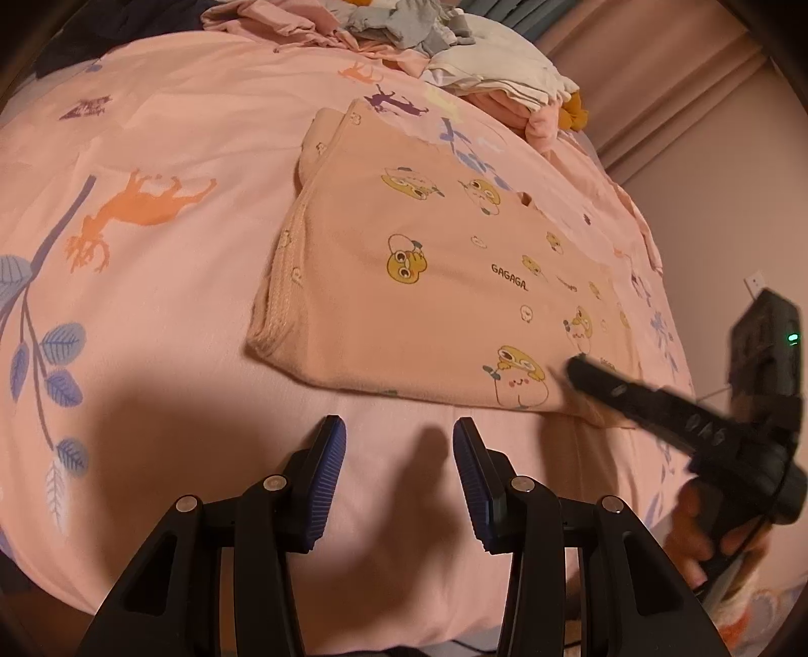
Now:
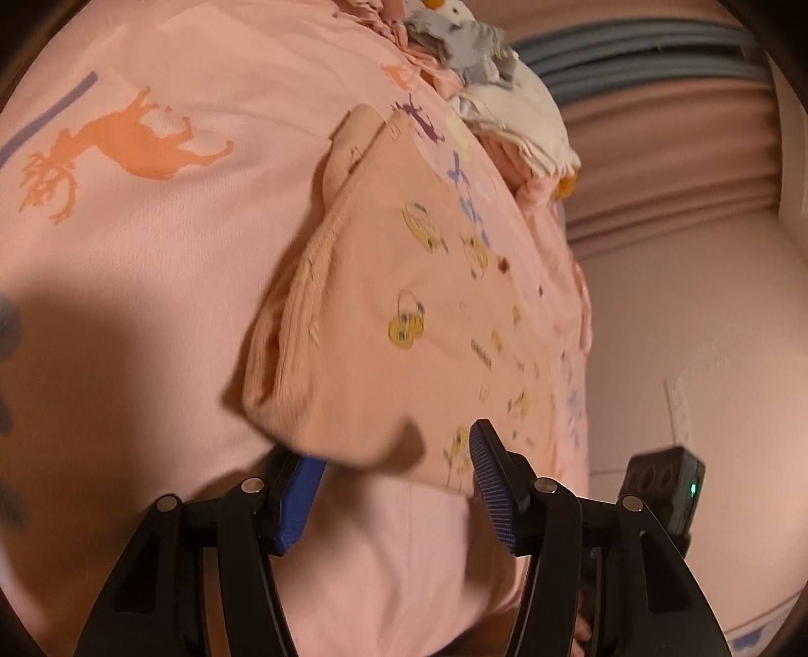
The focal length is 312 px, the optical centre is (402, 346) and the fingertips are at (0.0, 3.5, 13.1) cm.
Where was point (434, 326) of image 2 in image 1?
[441, 260]
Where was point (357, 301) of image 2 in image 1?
[340, 250]
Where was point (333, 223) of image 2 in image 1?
[302, 199]
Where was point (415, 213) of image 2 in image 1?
[397, 174]
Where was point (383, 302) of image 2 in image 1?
[372, 247]
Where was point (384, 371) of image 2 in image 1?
[387, 301]
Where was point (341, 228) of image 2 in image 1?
[309, 200]
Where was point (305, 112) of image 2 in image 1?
[276, 135]
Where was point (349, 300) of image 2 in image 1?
[331, 250]
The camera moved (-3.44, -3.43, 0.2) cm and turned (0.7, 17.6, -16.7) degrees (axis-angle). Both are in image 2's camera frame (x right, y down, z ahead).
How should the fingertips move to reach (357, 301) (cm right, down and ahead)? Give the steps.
Match in image 1: (340, 250)
Lens distortion: small
Corrected for the turn = (340, 250) rotated by (-0.7, -17.6, 16.7) degrees = (267, 215)
Shift in x = 267 - 357 = -90 px
Pixels from centre = 267 - 402 = -135 px
Depth = (focal length * move right - pixels from centre * move ahead) / shift = (312 * (-3.44) - (-135) * 0.2) / (-90) = (-1073.28 - (-27)) / (-90) = -1046.28 / (-90) = 11.6 cm
Right of the camera = (x - centre x) * depth / focal length = (357 - 402) * 11.6 / 312 = -1.7 cm
Down from the camera = (y - centre y) * depth / focal length = (301 - 346) * 11.6 / 312 = -1.7 cm
From the fingertips = (right, down, depth) - fingertips = (-1.7, -1.7, 11.6) - (0.0, 3.5, 13.1) = (-1.7, -5.2, -1.5) cm
Between the fingers? no
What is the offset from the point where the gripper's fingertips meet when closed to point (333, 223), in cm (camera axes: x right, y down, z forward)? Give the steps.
Match in image 1: (302, 199)
Lens distortion: significant, but it mostly cancels in the depth
Corrected for the turn = (302, 199) rotated by (-0.7, -17.6, 16.7) degrees = (240, 143)
Shift in x = 240 - 333 = -93 px
Pixels from centre = 240 - 402 = -162 px
Depth = (focal length * move right - pixels from centre * move ahead) / shift = (312 * (-3.44) - (-162) * 0.2) / (-93) = (-1073.28 - (-32.4)) / (-93) = -1040.88 / (-93) = 11.2 cm
Right of the camera: about -2.7 cm
Down from the camera: about -4.8 cm
From the fingertips = (right, down, depth) - fingertips = (-2.7, -4.8, 11.2) - (0.0, 3.5, 13.1) = (-2.7, -8.3, -1.9) cm
Between the fingers? no
